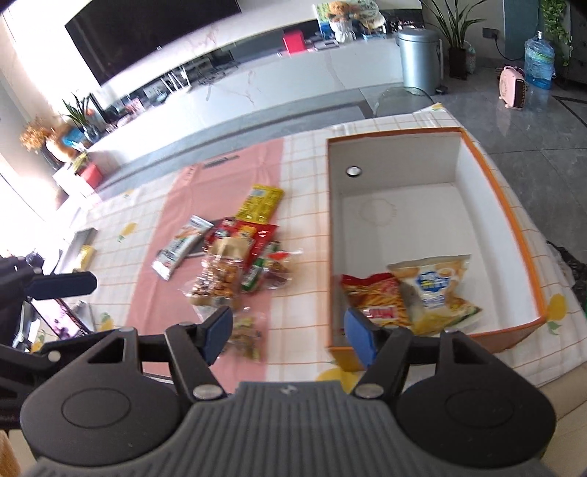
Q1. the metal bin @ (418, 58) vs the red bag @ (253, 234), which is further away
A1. Probably the metal bin.

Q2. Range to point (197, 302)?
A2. Estimated at 40.2 centimetres.

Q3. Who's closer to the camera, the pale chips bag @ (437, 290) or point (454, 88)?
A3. Should be the pale chips bag @ (437, 290).

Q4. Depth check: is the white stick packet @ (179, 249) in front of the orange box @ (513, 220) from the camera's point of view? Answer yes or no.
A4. no

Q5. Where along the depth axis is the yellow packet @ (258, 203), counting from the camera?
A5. That's 50.3 centimetres.

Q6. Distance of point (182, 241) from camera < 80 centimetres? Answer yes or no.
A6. yes

